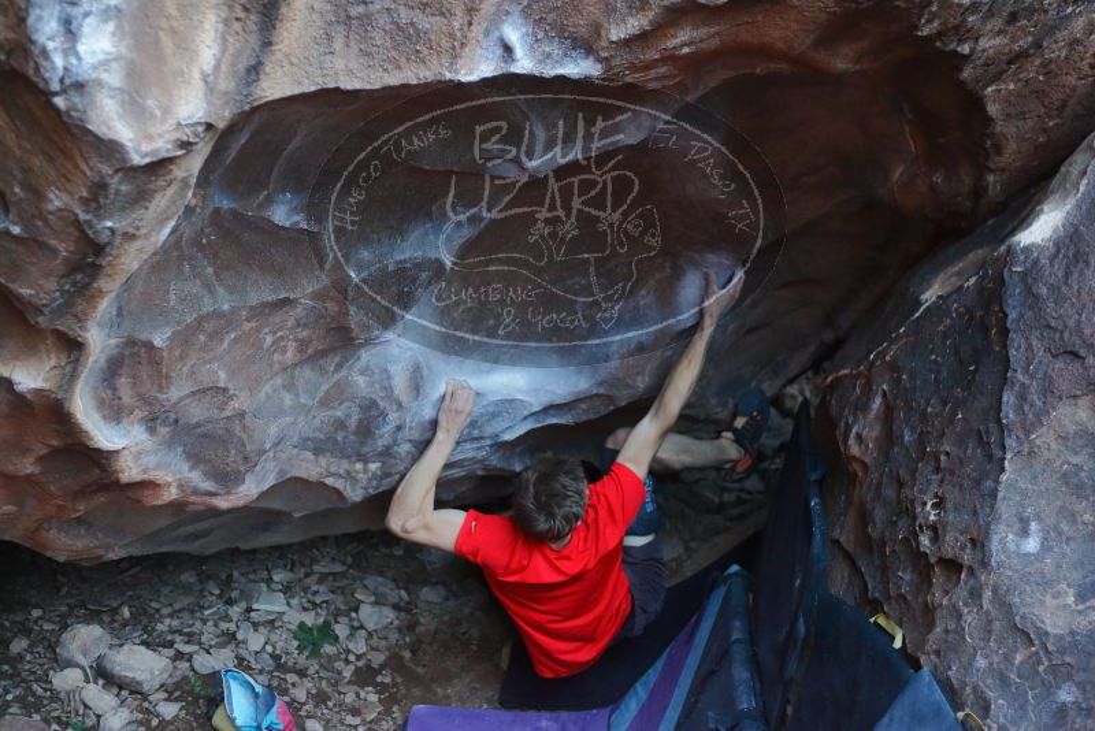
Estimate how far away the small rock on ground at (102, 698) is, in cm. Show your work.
Edge pixels: (83, 685), (112, 710)
Physical span ≈ 8.9 cm
Span in the image = √((112 - 83)² + (710 - 685)²) = 38 px
Focal length ≈ 1090 px
Distance = focal length · physical span / span in the image = 1090 · 8.9 / 38 = 255.3 cm
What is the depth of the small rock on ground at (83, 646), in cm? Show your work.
Edge pixels: (56, 646), (108, 646)
Physical span ≈ 12.6 cm
Span in the image = 108 - 56 = 52 px
Distance = focal length · physical span / span in the image = 1090 · 12.6 / 52 = 264.1 cm
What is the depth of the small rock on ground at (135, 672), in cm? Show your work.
Edge pixels: (103, 653), (165, 682)
Physical span ≈ 16.1 cm
Span in the image = √((165 - 103)² + (682 - 653)²) = 68 px
Distance = focal length · physical span / span in the image = 1090 · 16.1 / 68 = 258.1 cm
